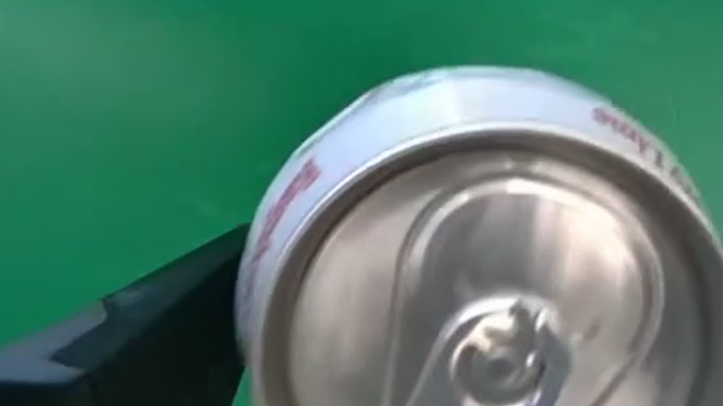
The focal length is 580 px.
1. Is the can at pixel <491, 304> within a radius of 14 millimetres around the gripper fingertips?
No.
